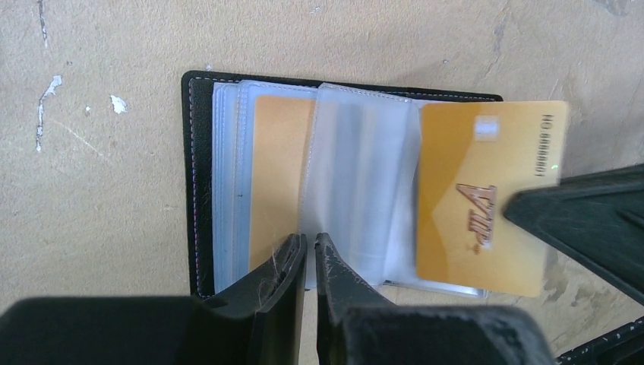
In the image, the black card holder at [197, 80] is, relative to the gold card at [493, 142], on the left.
For the black card holder at [197, 80] versus the gold card at [493, 142] in the camera frame, the vertical direction is up.
